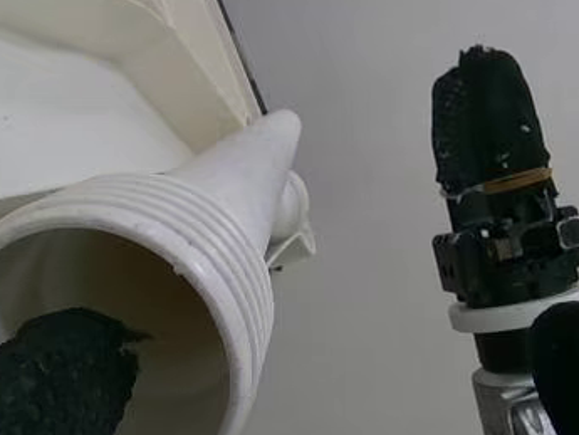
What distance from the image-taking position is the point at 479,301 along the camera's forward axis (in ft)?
0.96

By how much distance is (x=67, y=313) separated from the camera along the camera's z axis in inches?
3.47

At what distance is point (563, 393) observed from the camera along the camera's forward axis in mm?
95

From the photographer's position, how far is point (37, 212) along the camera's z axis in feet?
0.30

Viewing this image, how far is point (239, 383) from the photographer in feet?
0.32

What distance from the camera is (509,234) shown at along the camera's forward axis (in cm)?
28.3

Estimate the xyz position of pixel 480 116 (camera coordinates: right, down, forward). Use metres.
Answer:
(0.079, -0.041, 0.287)

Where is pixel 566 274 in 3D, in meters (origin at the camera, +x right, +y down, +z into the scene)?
(0.113, 0.023, 0.277)

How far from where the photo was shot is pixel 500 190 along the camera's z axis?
284 mm

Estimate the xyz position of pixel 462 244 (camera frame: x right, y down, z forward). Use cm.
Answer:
(7.4, 1.2, 29.4)

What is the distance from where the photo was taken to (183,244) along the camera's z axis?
94mm

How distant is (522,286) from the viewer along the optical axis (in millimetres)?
283
